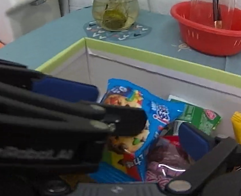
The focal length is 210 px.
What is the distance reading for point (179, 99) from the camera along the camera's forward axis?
0.212 meters

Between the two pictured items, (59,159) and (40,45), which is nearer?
(59,159)

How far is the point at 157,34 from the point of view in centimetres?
44.1

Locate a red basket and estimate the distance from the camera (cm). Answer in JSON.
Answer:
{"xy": [214, 34], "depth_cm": 32.0}

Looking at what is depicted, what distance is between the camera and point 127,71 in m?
0.230

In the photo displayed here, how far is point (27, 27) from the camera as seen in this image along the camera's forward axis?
0.608m

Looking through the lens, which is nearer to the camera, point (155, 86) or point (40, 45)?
point (155, 86)

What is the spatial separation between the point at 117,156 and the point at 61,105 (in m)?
0.067

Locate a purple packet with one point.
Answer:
(166, 156)

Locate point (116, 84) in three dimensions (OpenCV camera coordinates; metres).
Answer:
(-0.003, -0.010, 0.167)

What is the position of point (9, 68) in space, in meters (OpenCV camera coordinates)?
(-0.075, -0.018, 0.128)

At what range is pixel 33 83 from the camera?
0.461ft

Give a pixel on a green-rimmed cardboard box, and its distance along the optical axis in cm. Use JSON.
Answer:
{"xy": [195, 70], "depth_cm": 18.6}

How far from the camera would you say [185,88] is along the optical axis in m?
0.203

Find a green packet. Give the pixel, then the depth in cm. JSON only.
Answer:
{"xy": [200, 116], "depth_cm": 18.3}

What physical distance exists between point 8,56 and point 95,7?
0.738 feet

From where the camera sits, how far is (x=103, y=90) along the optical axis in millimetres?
266

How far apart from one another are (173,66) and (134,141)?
95mm

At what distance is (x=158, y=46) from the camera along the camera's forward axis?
0.403 meters

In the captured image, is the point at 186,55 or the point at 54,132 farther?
the point at 186,55

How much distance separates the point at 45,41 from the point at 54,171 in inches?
16.82

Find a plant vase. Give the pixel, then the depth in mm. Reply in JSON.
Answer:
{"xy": [115, 9], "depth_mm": 436}

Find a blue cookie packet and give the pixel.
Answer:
(157,111)
